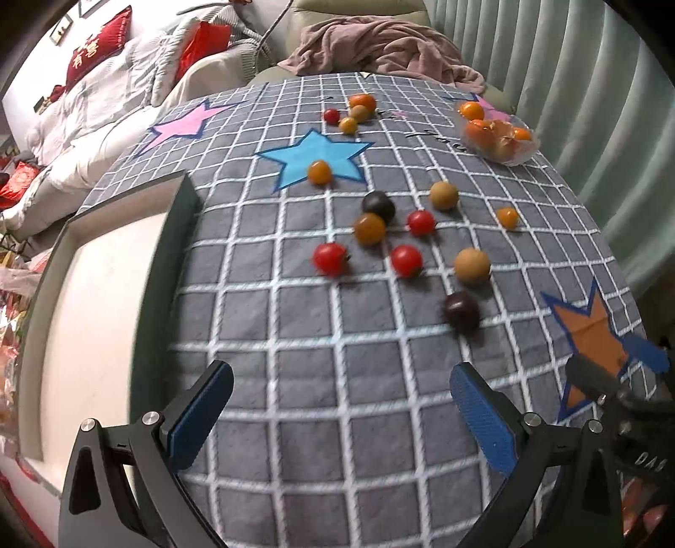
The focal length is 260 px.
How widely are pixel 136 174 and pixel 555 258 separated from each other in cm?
53.4

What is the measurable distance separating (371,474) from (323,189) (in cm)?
22.0

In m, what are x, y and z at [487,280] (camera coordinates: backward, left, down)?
(-0.172, -0.109, -0.005)

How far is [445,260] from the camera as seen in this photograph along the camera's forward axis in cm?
18.1

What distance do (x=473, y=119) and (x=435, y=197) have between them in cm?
18.3

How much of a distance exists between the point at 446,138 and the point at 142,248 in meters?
0.378

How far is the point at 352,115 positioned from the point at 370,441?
35.3 cm

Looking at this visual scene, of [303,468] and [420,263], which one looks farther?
[420,263]

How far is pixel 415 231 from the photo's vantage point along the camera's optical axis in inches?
7.41

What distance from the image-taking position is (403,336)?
153 millimetres

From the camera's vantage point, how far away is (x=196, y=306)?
0.161 meters

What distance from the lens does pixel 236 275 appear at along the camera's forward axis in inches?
6.89

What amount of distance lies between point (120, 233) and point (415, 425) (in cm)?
31.8

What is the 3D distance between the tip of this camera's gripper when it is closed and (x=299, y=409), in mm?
38

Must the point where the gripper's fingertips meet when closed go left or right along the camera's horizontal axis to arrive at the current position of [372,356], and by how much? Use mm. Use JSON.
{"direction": "right", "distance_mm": 19}

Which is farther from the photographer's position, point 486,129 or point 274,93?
point 274,93

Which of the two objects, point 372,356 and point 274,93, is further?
point 274,93

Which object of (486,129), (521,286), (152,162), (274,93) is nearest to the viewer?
(521,286)

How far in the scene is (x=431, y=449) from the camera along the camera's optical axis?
0.117m

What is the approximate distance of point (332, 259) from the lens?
162 millimetres

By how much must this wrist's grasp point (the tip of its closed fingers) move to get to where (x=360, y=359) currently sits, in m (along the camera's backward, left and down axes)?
(-0.015, -0.012, 0.006)

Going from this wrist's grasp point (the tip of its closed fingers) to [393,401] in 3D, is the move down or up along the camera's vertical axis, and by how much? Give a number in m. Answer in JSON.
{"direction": "down", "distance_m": 0.028}

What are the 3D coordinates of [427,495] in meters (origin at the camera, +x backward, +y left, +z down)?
(-0.103, -0.048, 0.114)

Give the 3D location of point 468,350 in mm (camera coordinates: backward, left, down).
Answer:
(-146, -81, 39)

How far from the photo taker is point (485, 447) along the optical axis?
0.221 feet

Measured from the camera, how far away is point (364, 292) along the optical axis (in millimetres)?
168

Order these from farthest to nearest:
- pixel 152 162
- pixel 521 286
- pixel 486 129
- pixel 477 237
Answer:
pixel 152 162 > pixel 486 129 > pixel 477 237 > pixel 521 286
